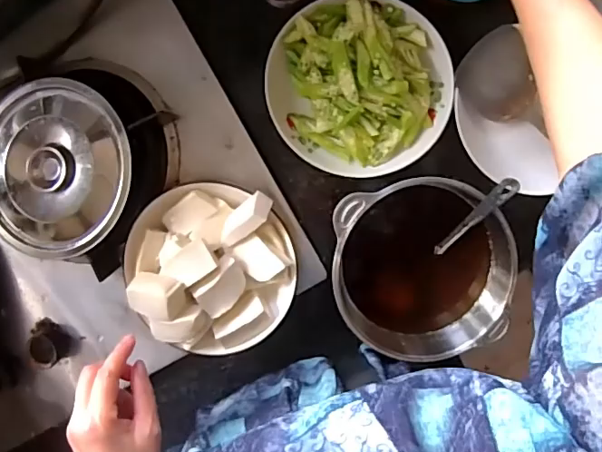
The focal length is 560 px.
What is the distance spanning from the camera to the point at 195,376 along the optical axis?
25.39 inches

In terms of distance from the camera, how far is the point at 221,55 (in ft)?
1.93

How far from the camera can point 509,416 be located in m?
0.23

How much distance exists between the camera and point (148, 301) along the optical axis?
540 mm

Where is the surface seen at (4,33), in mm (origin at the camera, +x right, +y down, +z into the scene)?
(-330, -217, 534)

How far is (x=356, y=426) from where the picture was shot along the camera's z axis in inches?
10.76

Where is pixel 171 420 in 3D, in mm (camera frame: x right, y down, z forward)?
(-162, 237, 649)

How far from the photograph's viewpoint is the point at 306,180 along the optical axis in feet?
1.99

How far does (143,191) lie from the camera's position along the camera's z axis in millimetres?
560

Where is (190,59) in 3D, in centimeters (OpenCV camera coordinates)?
(-11.9, -17.9, 57.3)

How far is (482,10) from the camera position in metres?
0.55

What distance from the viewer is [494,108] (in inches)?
21.50
